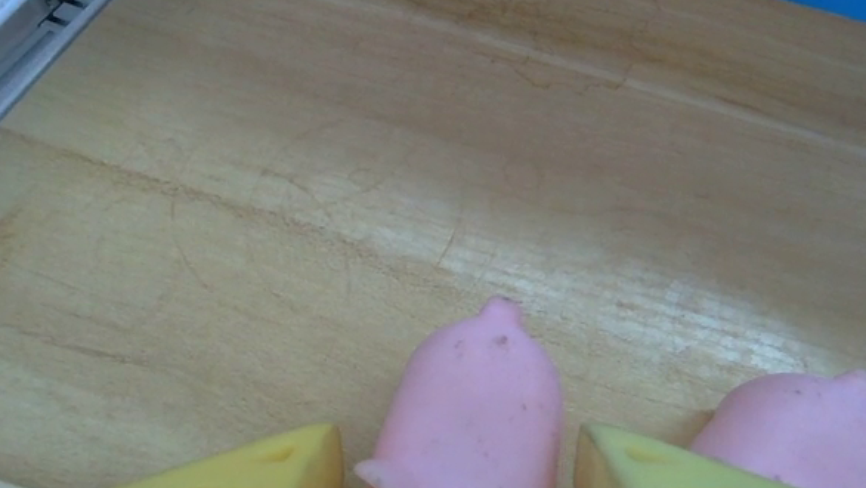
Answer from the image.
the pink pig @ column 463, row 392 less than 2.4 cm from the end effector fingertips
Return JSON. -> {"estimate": true}
